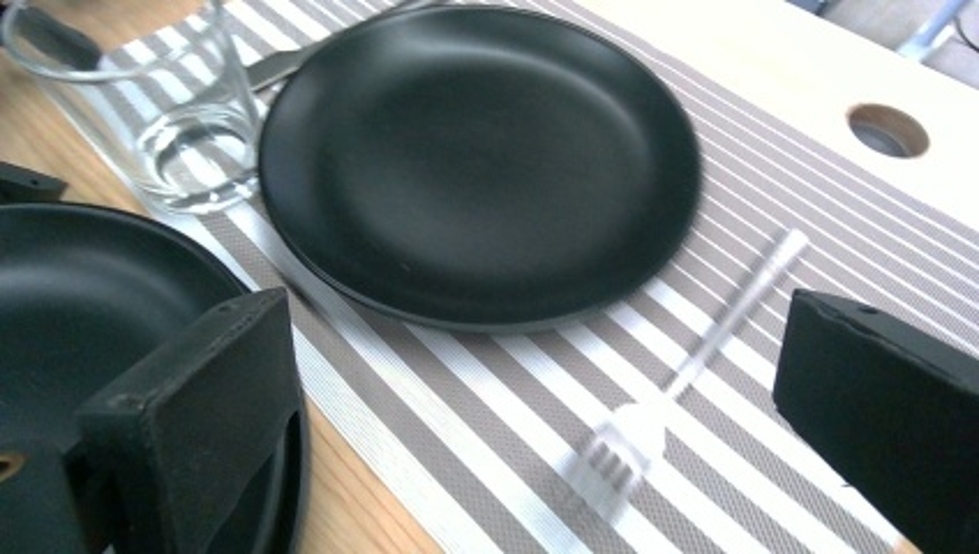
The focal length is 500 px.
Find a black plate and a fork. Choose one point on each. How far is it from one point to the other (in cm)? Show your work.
Black plate: at (481, 158), depth ≈ 26.0 cm
Fork: at (624, 451), depth ≈ 19.7 cm
Offset in the image plane ≈ 14.2 cm
Depth offset = 26.0 - 19.7 = 6.3 cm
Distance = sqrt(offset in the image plane^2 + depth offset^2) = sqrt(14.2^2 + 6.3^2) = 15.5 cm
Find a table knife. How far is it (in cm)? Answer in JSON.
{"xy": [273, 68], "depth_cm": 29.5}
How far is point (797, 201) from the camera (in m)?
0.27
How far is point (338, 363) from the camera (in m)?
0.21
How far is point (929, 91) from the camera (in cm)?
32.8
